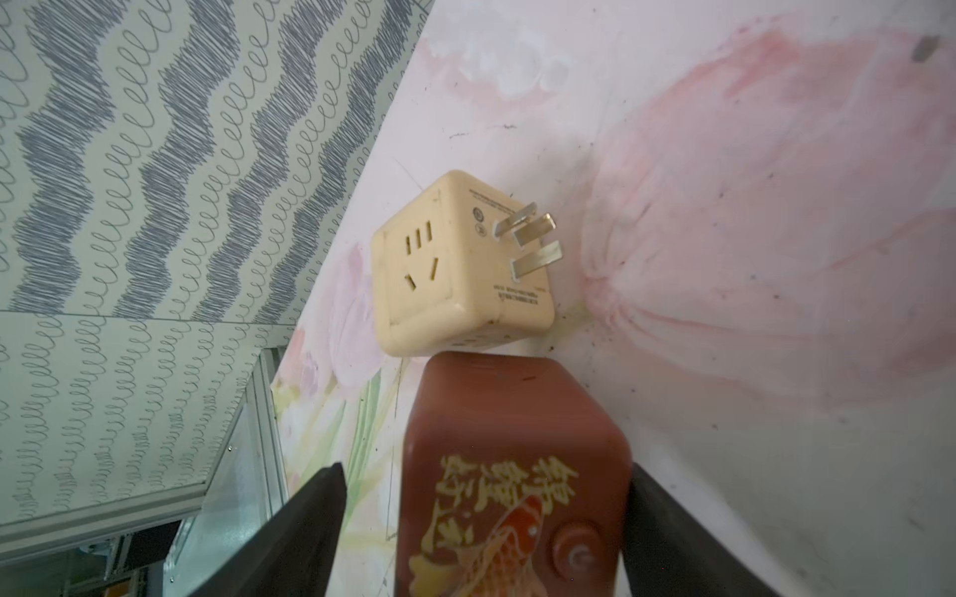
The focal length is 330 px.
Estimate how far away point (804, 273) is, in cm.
9.5
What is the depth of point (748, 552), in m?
0.10
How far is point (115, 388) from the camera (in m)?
0.35
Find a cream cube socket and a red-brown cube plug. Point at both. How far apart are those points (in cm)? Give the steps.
Cream cube socket: pixel (460, 268), depth ≈ 11.2 cm
Red-brown cube plug: pixel (517, 465), depth ≈ 7.4 cm
Gap in the image plane ≈ 4.5 cm
Depth gap = 11.2 − 7.4 = 3.8 cm
Straight-line distance = √(gap in the image plane² + depth gap²) = √(4.5² + 3.8²) = 5.9 cm
